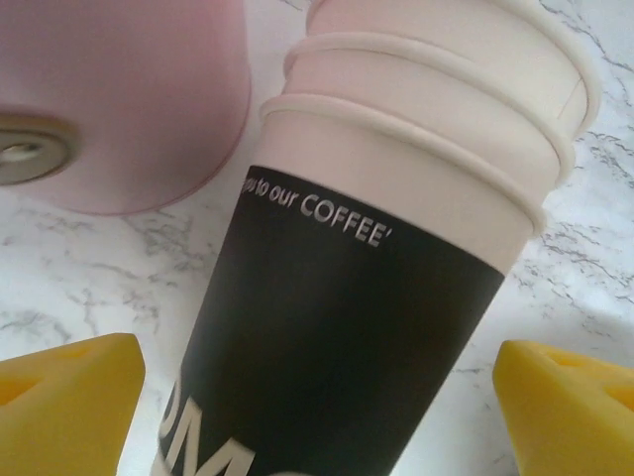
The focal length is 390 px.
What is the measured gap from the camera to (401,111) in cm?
7.9

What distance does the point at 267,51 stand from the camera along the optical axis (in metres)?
0.163

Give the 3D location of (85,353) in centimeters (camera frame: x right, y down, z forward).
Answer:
(-4.8, 2.4, 8.0)

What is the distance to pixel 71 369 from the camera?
72 mm

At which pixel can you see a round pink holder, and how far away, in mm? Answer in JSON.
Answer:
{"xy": [119, 98], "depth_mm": 71}

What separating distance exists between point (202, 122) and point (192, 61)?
2.9 cm

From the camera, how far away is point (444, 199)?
8.0 centimetres

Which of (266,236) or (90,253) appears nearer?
(266,236)

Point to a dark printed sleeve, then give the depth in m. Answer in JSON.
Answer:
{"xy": [396, 248], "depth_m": 0.080}

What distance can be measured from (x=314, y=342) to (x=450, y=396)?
108mm

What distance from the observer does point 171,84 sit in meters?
0.081

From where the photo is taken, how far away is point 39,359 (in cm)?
7.6

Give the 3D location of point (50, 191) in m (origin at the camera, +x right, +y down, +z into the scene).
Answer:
(-0.066, -0.011, 0.096)

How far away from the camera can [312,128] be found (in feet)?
0.281

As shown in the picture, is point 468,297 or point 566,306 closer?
point 468,297

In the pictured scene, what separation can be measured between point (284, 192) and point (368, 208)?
20 millimetres

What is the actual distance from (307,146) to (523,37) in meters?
0.050

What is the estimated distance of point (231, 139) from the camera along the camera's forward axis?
5.86 inches

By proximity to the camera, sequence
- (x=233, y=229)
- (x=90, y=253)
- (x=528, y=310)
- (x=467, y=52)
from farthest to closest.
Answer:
(x=528, y=310) → (x=90, y=253) → (x=233, y=229) → (x=467, y=52)
